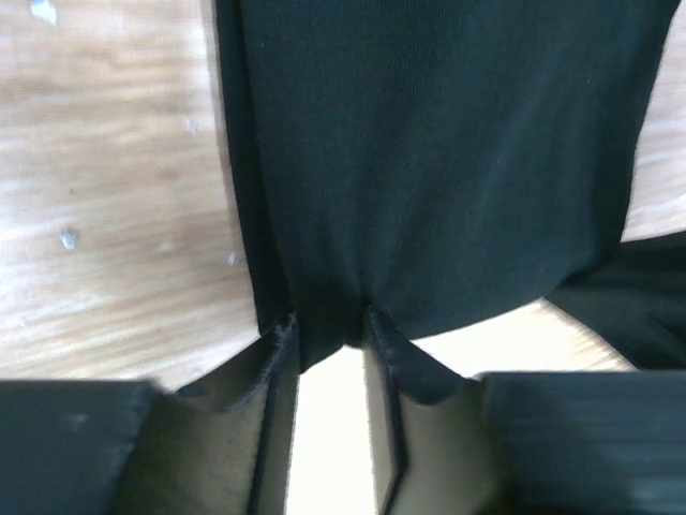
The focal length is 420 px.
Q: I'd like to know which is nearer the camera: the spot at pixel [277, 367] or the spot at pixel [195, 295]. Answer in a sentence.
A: In the depth comparison of the spot at pixel [277, 367] and the spot at pixel [195, 295], the closer one is the spot at pixel [277, 367].
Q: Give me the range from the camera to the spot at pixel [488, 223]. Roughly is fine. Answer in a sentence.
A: The spot at pixel [488, 223] appears at a camera distance of 167 millimetres.
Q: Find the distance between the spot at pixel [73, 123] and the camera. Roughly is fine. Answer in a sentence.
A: The camera sees the spot at pixel [73, 123] at a depth of 104 millimetres.
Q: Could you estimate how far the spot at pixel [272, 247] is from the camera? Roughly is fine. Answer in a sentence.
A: From the viewpoint of this photo, the spot at pixel [272, 247] is 136 millimetres away.
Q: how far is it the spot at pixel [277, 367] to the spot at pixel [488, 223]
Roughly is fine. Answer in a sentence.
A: The Euclidean distance from the spot at pixel [277, 367] to the spot at pixel [488, 223] measures 113 millimetres.
